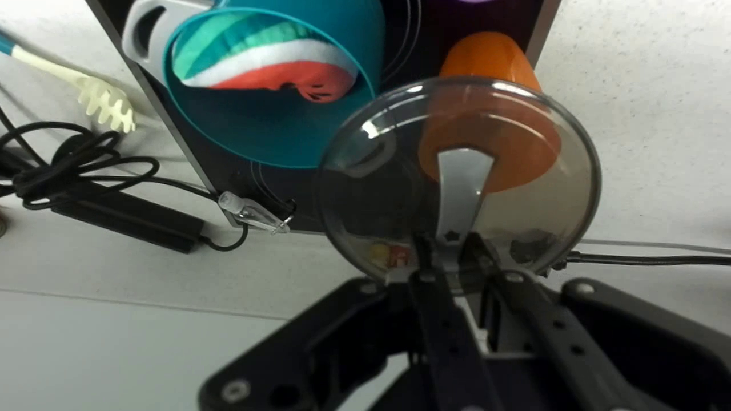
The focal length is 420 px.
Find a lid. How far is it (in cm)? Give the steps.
Position in the image: (460, 157)
Edges: (316, 182), (599, 170)
Apparent span = √((599 − 316)² + (182 − 170)²) = 283 px
True span ≈ 10.3 cm
Depth = focal length × true span / apparent span = 420 × 10.3 / 283 = 15.3 cm
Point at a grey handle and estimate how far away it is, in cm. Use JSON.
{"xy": [153, 57], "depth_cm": 20.4}
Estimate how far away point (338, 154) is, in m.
0.15
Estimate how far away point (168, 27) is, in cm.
18.6
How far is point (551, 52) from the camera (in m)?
0.27
